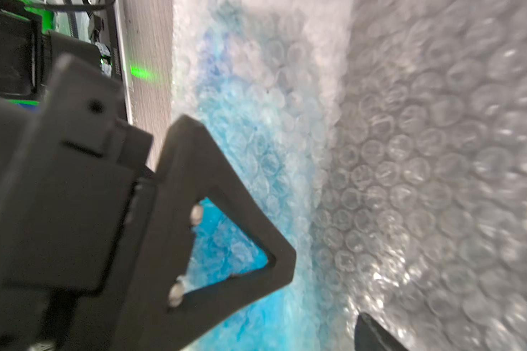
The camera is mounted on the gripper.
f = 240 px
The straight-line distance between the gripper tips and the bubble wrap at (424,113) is 0.102 m.
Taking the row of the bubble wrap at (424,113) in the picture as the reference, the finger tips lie below it.
